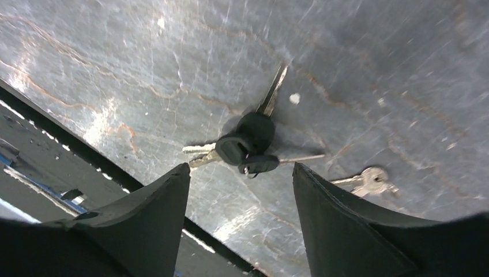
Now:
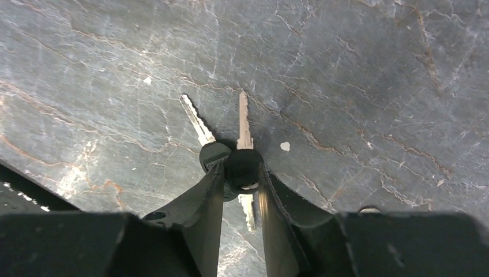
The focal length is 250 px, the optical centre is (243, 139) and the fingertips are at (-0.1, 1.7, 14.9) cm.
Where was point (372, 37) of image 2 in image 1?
out of view
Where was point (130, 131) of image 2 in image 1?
[143, 75]
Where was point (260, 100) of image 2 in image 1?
[272, 48]
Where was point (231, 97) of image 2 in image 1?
[243, 44]
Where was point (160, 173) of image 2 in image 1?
[171, 119]
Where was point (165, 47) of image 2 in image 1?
out of view
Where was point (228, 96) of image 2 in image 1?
[240, 42]
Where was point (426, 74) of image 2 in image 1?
[452, 26]
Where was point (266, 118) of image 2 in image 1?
[277, 68]
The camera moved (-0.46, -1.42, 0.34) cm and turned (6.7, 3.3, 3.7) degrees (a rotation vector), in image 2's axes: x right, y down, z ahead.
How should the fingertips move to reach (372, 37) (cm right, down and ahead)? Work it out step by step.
In image 1: out of view, so can't triangulate
Depth by eye ≈ 13.9 cm
Right of the camera = (x - centre x) × depth / focal length = (372 - 243) × 13.9 / 250 = 7.2 cm
Down from the camera = (y - centre y) × depth / focal length = (37 - 139) × 13.9 / 250 = -5.7 cm
From the fingertips = (right, down, depth) - fingertips = (7.2, -5.7, 13.9) - (-0.1, 1.7, 14.9) = (7.3, -7.4, -1.0) cm
Would closing now pinch that exact spot? no
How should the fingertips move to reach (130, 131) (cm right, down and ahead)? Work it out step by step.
In image 1: (143, 75)
Lens distortion: small
With the camera's turn undone = (143, 75) rotated by (-6.7, -3.3, -3.7) degrees = (125, 111)
Shift in y = 111 - 131 = -20 px
Pixels from centre = 111 - 139 = -28 px
Depth = (focal length × move down - pixels from centre × move ahead) / shift = (250 × (-1.42) - (-28) × 0.34) / (-20) = (-355 - (-9.52)) / (-20) = -345.48 / (-20) = 17.3 cm
Right of the camera = (x - centre x) × depth / focal length = (130 - 243) × 17.3 / 250 = -7.8 cm
Down from the camera = (y - centre y) × depth / focal length = (131 - 139) × 17.3 / 250 = -0.6 cm
From the fingertips = (right, down, depth) - fingertips = (-7.8, -0.6, 17.3) - (-0.1, 1.7, 14.9) = (-7.7, -2.3, 2.4) cm
Would closing now pinch that exact spot? no
